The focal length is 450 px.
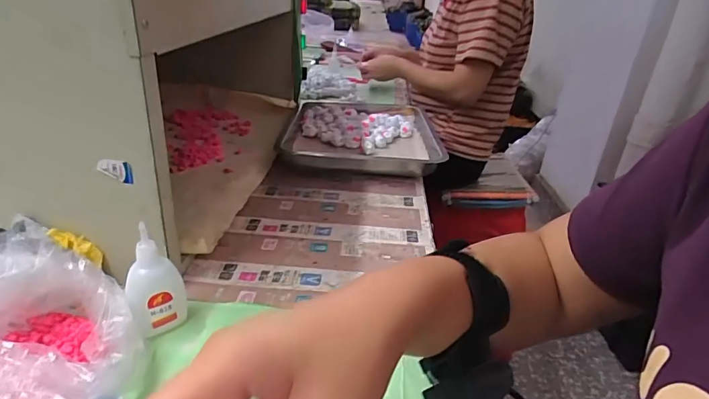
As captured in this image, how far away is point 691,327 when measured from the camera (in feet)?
0.645

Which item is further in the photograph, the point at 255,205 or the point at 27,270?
the point at 255,205

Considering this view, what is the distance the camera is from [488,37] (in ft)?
2.466

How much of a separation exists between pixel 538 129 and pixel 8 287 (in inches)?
67.08

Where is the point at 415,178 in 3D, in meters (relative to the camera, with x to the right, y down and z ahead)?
(0.085, -0.030, 0.627)

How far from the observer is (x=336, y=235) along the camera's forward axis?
509 mm

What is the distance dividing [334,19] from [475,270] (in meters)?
1.117

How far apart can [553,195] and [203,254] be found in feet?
5.418

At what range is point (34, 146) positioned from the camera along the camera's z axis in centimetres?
40.2

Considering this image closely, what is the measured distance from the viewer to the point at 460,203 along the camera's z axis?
99.1cm

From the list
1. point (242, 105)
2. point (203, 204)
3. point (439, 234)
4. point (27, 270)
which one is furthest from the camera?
point (439, 234)

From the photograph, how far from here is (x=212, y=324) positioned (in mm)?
374

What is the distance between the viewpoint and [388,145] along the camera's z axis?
2.395 ft

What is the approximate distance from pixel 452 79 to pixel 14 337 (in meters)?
0.742

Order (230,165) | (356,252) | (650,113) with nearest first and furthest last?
(356,252), (230,165), (650,113)

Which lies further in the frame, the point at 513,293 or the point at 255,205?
the point at 255,205

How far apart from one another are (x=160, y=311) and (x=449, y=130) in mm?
697

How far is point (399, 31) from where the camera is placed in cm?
211.9

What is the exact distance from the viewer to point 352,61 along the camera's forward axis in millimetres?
1120

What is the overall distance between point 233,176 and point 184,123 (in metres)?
0.236

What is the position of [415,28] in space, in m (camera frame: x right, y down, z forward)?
(0.294, -0.828, 2.164)

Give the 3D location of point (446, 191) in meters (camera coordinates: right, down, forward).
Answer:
(0.204, -0.017, 0.988)

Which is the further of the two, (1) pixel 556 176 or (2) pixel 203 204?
(1) pixel 556 176
